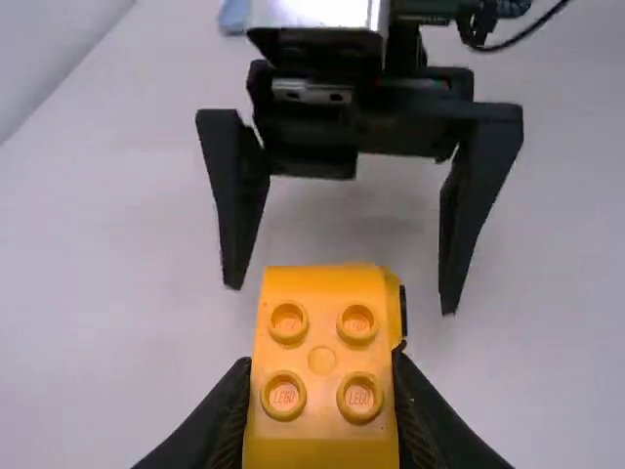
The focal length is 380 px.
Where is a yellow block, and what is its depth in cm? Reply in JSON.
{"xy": [328, 326], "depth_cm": 9.0}
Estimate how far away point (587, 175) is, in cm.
24.7
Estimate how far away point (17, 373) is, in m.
0.230
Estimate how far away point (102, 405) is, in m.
0.209
